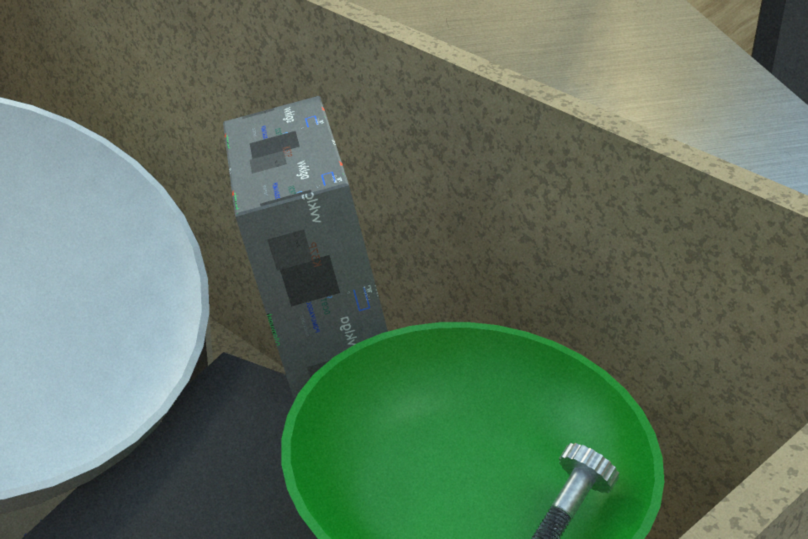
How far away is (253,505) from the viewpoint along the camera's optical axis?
436mm

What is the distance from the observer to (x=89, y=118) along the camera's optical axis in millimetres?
735

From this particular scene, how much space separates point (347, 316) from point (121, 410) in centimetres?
10.8

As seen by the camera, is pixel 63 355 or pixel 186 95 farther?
pixel 186 95

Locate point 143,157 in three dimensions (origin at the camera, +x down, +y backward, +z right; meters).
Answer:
(-0.062, -0.709, -0.143)

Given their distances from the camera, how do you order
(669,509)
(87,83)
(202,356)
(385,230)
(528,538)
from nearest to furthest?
(528,538), (669,509), (385,230), (202,356), (87,83)

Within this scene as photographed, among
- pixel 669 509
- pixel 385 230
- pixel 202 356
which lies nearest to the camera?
pixel 669 509

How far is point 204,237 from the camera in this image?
2.284 ft

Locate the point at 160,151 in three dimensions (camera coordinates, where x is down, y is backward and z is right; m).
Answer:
(-0.064, -0.693, -0.131)

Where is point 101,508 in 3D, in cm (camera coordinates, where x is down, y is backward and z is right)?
(8.3, -44.6, -10.5)

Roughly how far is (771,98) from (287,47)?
1.690 ft

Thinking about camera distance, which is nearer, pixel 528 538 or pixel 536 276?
pixel 528 538

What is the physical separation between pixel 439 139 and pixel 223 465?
16.3 cm

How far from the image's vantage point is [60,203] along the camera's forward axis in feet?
1.821

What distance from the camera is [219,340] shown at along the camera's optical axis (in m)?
0.709

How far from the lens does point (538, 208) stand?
1.649 ft

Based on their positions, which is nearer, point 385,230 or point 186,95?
point 385,230

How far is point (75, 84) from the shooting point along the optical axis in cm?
73.1

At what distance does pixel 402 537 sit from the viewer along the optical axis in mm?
412

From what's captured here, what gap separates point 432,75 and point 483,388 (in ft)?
0.442

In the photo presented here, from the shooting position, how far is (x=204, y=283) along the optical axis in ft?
1.671

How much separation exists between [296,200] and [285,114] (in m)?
0.076
